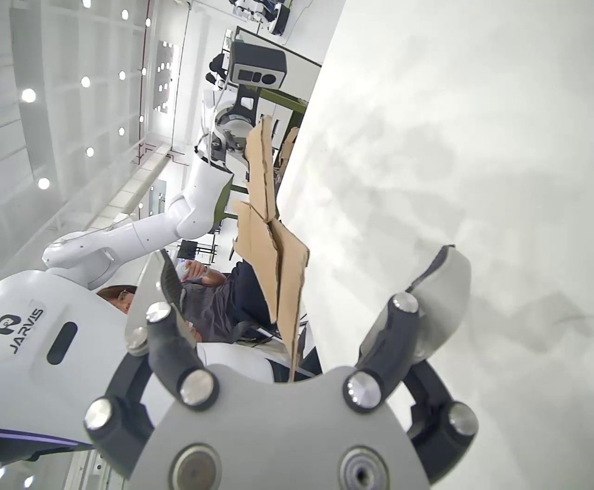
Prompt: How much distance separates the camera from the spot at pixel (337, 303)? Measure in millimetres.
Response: 345 millimetres.

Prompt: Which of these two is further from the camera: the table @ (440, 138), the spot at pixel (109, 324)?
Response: The spot at pixel (109, 324).

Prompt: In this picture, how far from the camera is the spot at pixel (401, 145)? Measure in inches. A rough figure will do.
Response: 10 inches.

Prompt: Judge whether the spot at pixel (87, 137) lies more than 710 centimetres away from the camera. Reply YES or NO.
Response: NO.

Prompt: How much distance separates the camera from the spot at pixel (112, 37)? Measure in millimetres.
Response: 4568 millimetres.

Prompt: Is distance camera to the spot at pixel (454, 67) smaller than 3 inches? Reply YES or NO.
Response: NO.

